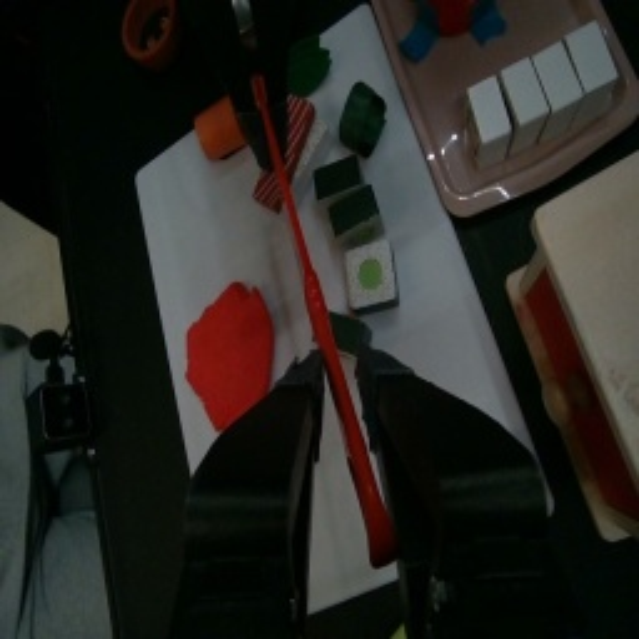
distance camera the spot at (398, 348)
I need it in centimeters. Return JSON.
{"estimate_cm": 30.4}
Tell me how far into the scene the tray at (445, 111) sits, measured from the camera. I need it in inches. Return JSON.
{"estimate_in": 12.5}
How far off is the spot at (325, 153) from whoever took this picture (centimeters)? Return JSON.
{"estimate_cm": 33.6}
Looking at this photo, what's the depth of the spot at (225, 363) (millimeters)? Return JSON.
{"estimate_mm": 332}
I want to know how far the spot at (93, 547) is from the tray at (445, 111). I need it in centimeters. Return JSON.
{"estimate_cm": 61.4}
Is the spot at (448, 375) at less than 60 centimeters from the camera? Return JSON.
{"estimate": true}
